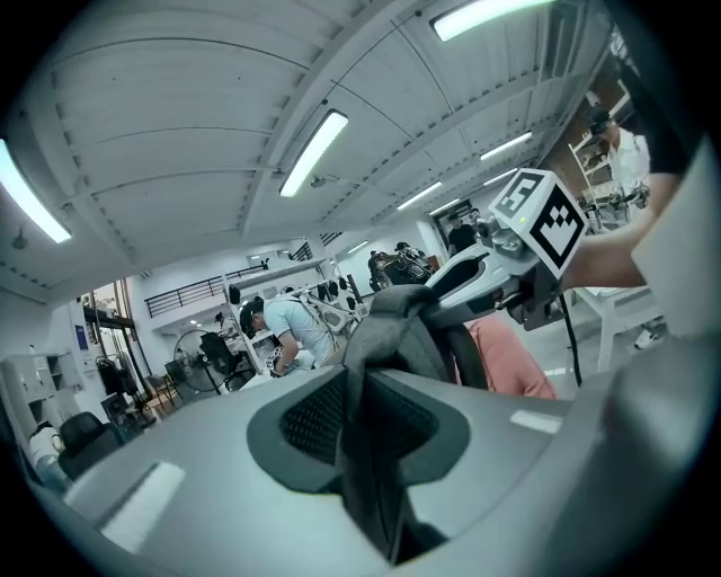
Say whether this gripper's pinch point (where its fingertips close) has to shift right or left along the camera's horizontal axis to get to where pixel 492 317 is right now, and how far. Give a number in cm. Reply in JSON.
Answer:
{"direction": "right", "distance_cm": 57.6}

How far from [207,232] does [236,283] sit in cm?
119.6

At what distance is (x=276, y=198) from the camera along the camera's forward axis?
95.70 inches

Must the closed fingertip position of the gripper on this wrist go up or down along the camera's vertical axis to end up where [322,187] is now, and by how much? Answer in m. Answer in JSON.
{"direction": "up", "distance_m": 1.756}

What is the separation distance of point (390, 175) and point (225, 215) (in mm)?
3110

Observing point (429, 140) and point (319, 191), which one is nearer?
point (429, 140)

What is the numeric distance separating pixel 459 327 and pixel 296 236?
3.84 meters

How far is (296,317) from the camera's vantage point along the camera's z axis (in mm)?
1088

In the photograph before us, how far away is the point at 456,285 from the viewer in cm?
20.9

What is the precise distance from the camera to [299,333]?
1105 mm

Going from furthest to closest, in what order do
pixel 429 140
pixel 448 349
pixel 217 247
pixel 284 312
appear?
1. pixel 217 247
2. pixel 429 140
3. pixel 284 312
4. pixel 448 349

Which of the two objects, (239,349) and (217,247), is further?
(239,349)

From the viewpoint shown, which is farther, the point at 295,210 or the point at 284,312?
the point at 295,210

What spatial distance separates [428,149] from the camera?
251.6 cm

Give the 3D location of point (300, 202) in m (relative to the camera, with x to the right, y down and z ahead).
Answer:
(-1.021, -1.513, 2.841)

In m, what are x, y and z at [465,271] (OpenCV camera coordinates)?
(0.142, -0.018, 0.198)

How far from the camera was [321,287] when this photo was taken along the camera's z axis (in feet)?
9.58

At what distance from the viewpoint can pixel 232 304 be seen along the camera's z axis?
6.506 ft

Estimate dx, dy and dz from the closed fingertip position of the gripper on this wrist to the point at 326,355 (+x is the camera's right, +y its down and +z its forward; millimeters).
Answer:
(-218, 442, 1015)

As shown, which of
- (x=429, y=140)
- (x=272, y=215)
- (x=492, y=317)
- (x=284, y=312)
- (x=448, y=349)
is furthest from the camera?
(x=272, y=215)

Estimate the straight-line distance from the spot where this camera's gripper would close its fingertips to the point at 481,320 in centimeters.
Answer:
76.3

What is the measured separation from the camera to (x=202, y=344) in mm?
2311

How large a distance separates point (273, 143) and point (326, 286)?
7.375 ft

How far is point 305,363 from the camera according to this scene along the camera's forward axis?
130.3 cm

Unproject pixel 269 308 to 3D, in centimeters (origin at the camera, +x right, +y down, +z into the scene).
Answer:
(-58.1, 15.8, 106.5)

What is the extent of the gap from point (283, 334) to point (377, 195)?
3853 mm

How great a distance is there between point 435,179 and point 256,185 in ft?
14.21
